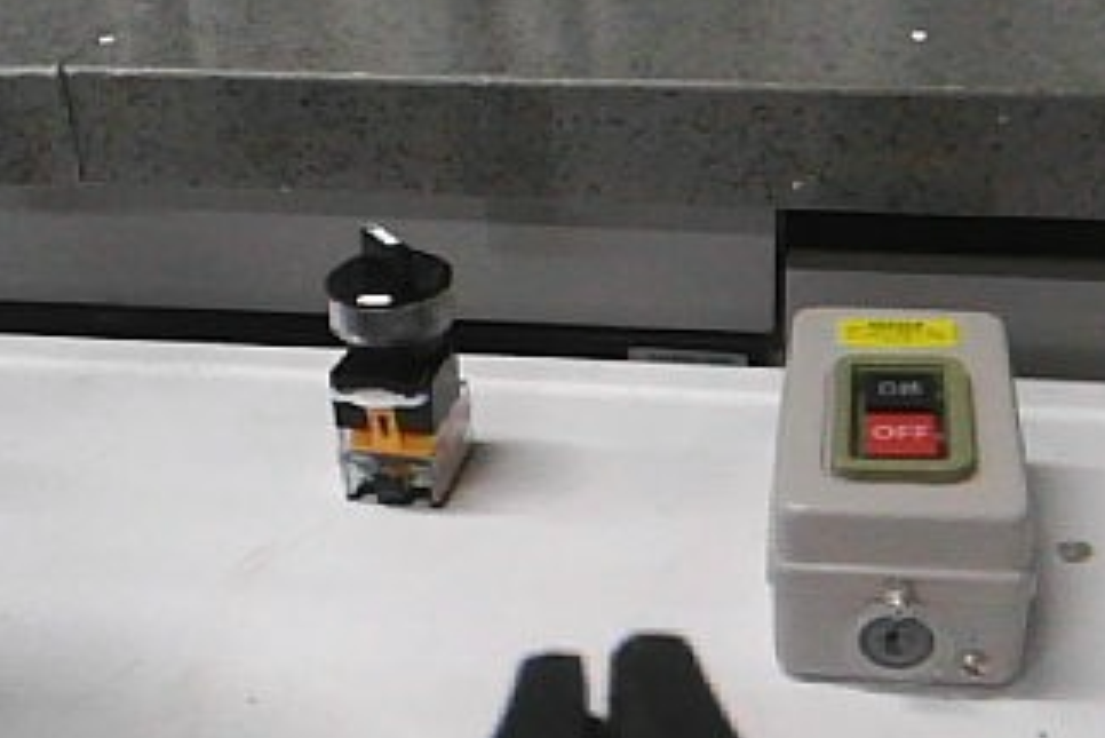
(1) Measure the width of the grey switch box at x=900, y=523 from the image. Answer in centimeters. Digits only.
Solution: 6
(2) depth of the grey switch box at x=900, y=523
Answer in centimeters. Digits only.
Solution: 37
